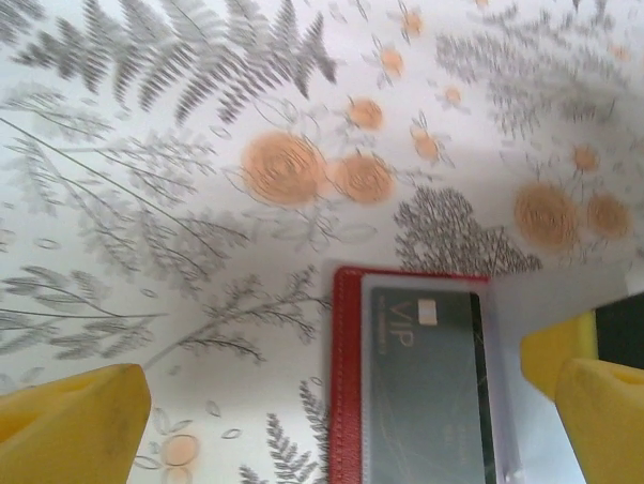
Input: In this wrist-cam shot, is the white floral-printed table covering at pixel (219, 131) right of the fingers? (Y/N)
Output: N
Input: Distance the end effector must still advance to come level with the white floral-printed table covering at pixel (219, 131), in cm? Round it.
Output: The white floral-printed table covering at pixel (219, 131) is 14 cm ahead.
